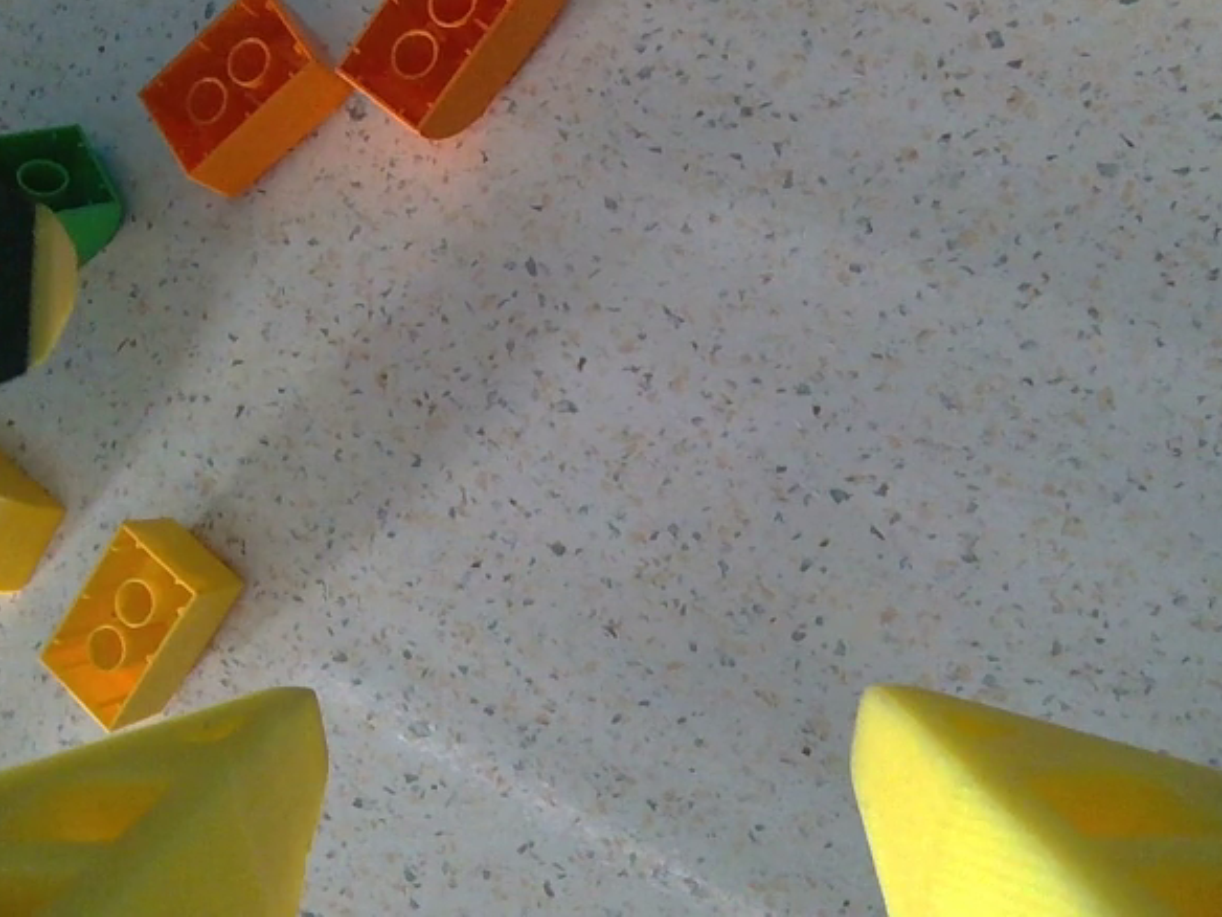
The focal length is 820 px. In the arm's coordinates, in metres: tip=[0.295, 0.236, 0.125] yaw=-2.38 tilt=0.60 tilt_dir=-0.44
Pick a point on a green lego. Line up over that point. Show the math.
Green lego: pixel (53, 164)
Spot straight below the gripper: (697, 604)
Gap right in the image ≈ -0.187 m
Gap up in the image ≈ 0.129 m
Image right, in the arm's axes = (cos(yaw), sin(yaw)) = (cos(-2.38), sin(-2.38)) = (-0.724, -0.690)
Image up, in the arm's axes = (-sin(yaw), cos(yaw)) = (0.690, -0.724)
Move = gap right × image right + gap up × image up = -0.187 × (-0.724, -0.690) + 0.129 × (0.690, -0.724) = (0.224, 0.036) m
Target = tip + move = (0.295, 0.236) + (0.224, 0.036) = (0.519, 0.272) m
Distance to move = √(0.224² + 0.036²) = 0.227 m
Already lined up (within 0.02 m)? 0.227 ≥ 0.02, so no
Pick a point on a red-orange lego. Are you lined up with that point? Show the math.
Red-orange lego: pixel (247, 88)
Spot straight below the gripper: (697, 604)
Gap right in the image ≈ -0.114 m
Gap up in the image ≈ 0.138 m
Image right, in the arm's axes = (cos(yaw), sin(yaw)) = (cos(-2.38), sin(-2.38)) = (-0.724, -0.690)
Image up, in the arm's axes = (-sin(yaw), cos(yaw)) = (0.690, -0.724)
Move = gap right × image right + gap up × image up = -0.114 × (-0.724, -0.690) + 0.138 × (0.690, -0.724) = (0.178, -0.021) m
Target = tip + move = (0.295, 0.236) + (0.178, -0.021) = (0.473, 0.215) m
Distance to move = √(0.178² + (-0.021)²) = 0.179 m
Lined up (within 0.02 m)? 0.179 ≥ 0.02, so no
